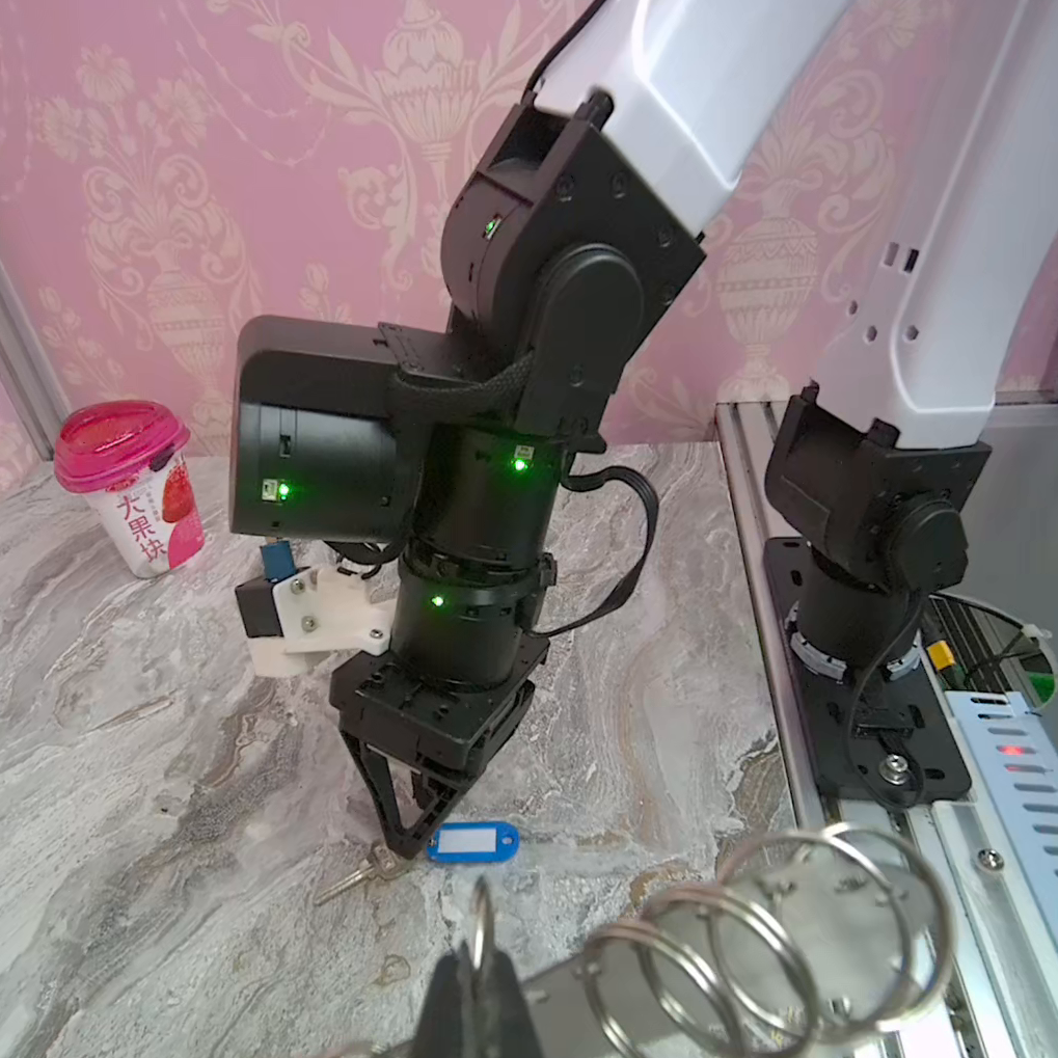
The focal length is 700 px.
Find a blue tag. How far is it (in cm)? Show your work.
Location: (467, 843)
Opposite edges: (430, 843), (519, 843)
Size in the image = 519 - 430 = 89 px
Actual size: about 4.5 cm
Depth = focal length * actual size / size in the image = 700 * 4.5 / 89 = 35.4 cm
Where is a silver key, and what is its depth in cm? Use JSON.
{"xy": [384, 865], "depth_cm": 35.5}
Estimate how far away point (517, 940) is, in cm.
32.0
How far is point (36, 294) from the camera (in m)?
0.720
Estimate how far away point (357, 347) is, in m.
0.228
